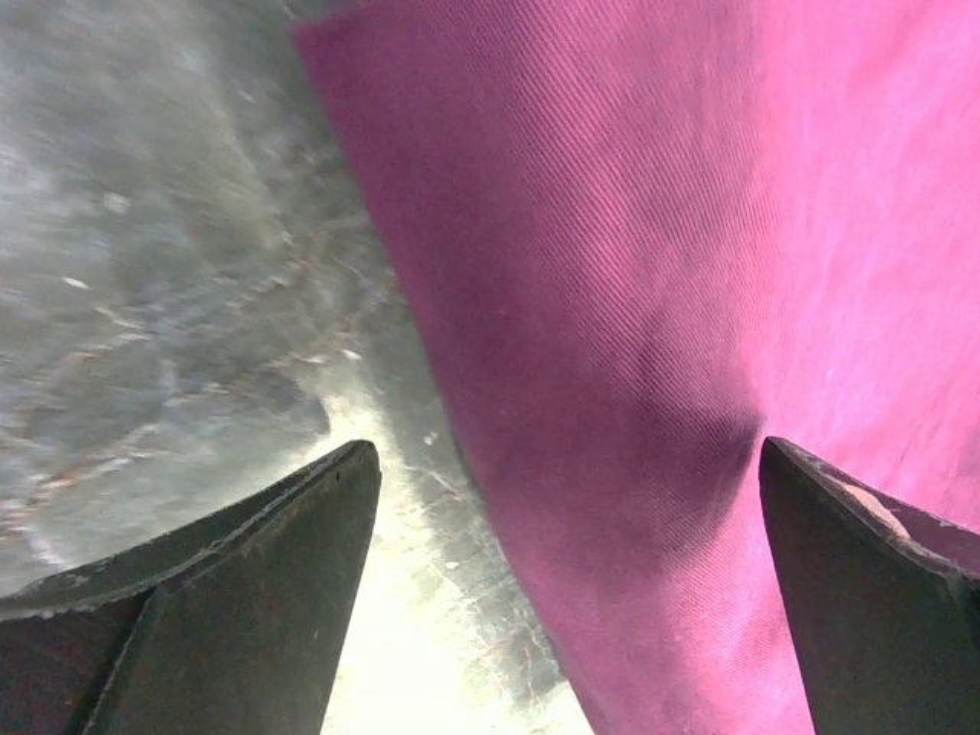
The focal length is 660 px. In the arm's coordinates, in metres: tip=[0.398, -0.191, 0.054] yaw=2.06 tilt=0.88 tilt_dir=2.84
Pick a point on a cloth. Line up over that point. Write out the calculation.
Cloth: pixel (760, 218)
Going straight down, the gripper lands at: (565, 452)
Gap right in the image ≈ 0.009 m
Gap up in the image ≈ 0.053 m
Image right, in the arm's axes = (cos(yaw), sin(yaw)) = (cos(2.06), sin(2.06)) = (-0.470, 0.883)
Image up, in the arm's axes = (-sin(yaw), cos(yaw)) = (-0.883, -0.470)
Move = gap right · image right + gap up · image up = 0.009 · (-0.470, 0.883) + 0.053 · (-0.883, -0.470) = (-0.051, -0.017) m
Goal = tip + move = (0.398, -0.191) + (-0.051, -0.017) = (0.347, -0.208) m
Length of the move = √((-0.051)² + (-0.017)²) = 0.054 m
Lined up before the move (within 0.02 m)? 0.054 ≥ 0.02, so no
